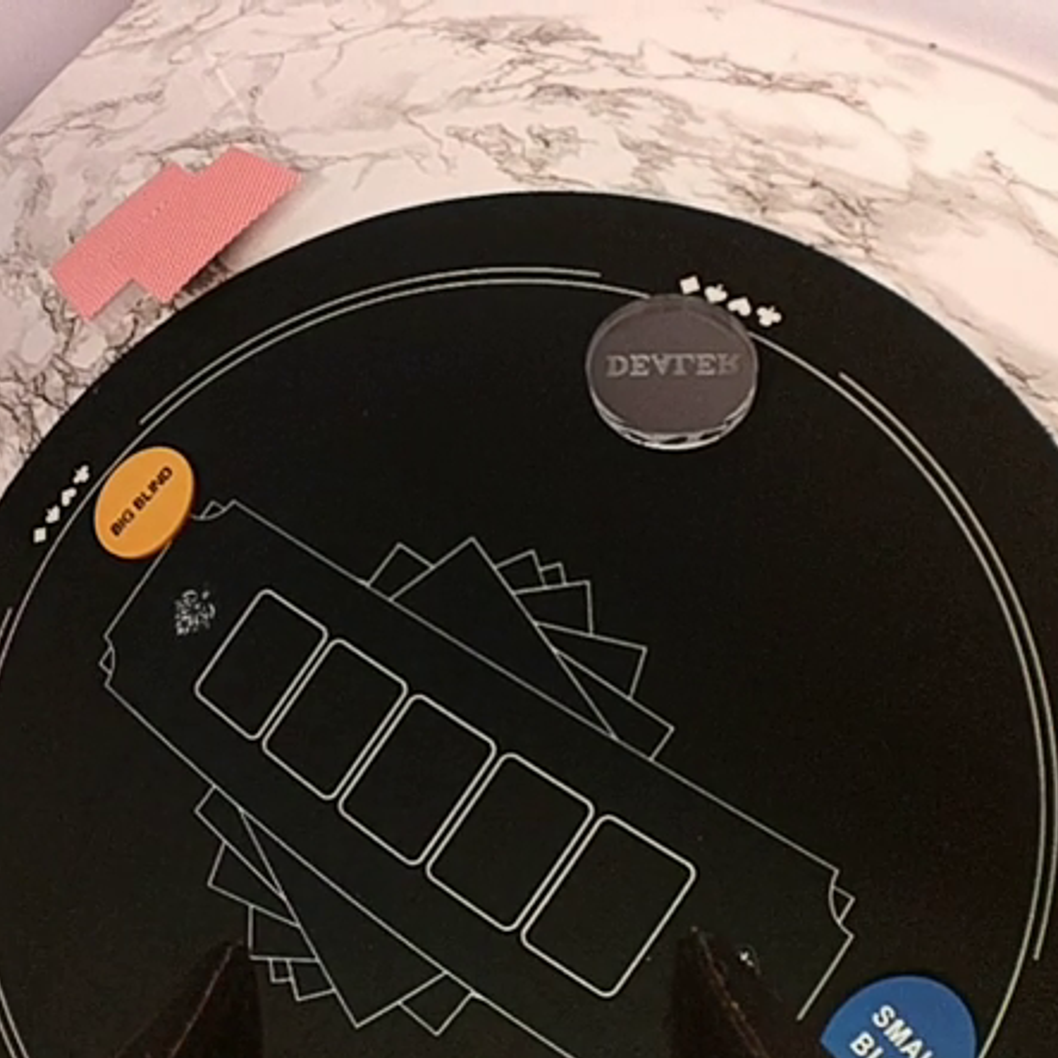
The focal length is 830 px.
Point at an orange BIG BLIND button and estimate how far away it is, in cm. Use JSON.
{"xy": [146, 500], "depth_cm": 31.6}
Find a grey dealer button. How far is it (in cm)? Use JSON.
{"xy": [672, 359], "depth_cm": 27.3}
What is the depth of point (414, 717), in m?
0.26
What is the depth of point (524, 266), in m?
0.32
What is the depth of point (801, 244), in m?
0.29
